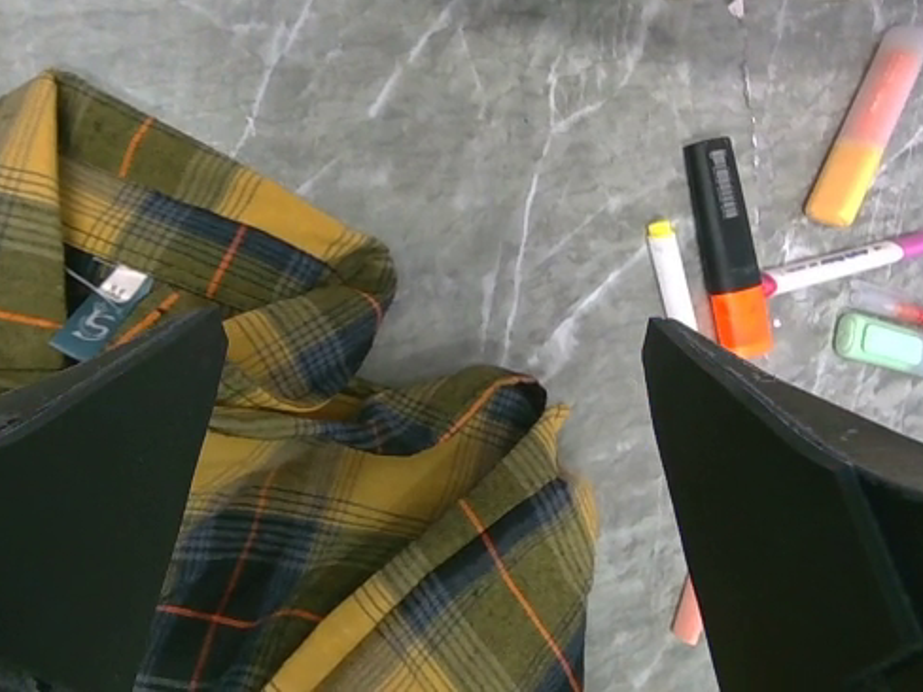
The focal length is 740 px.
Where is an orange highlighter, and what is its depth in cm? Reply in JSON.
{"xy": [852, 163], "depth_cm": 37.0}
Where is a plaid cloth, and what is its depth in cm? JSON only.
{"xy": [381, 539], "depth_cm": 28.4}
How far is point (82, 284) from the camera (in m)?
0.25
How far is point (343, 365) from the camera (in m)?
0.26
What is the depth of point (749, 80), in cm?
37.1
